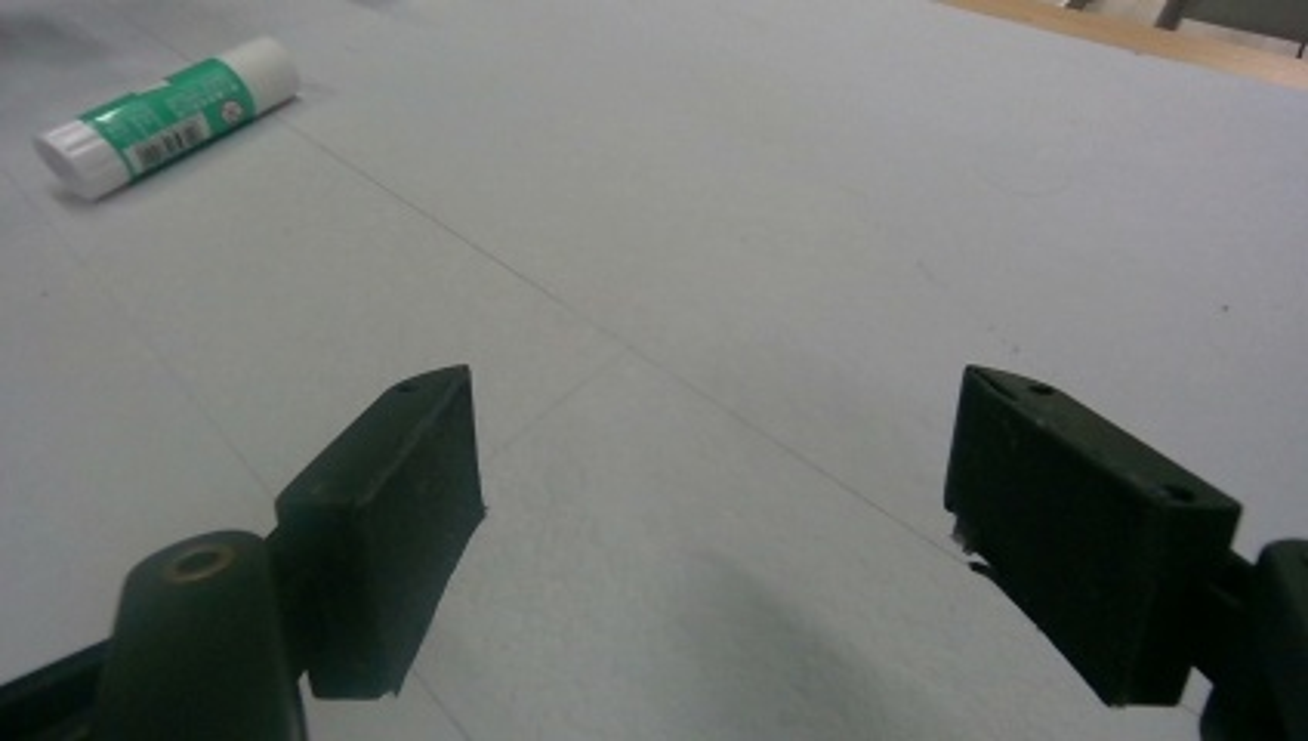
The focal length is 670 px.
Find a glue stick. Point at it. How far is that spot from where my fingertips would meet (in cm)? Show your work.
Where the fingertips would meet: pixel (705, 421), depth ≈ 11.2 cm
Glue stick: pixel (165, 118), depth ≈ 24.8 cm
Forward = object depth - fingertip depth = 24.8 - 11.2 = 13.6 cm
Right of the fingertips ≈ -19.0 cm
Down from the fingertips ≈ -10.3 cm
Distance = √(forward² + right² + down²) = √(13.6² + (-19.0)² + (-10.3)²) = 25.5 cm
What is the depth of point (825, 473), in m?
0.163
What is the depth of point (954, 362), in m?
0.188
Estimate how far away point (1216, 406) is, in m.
0.177
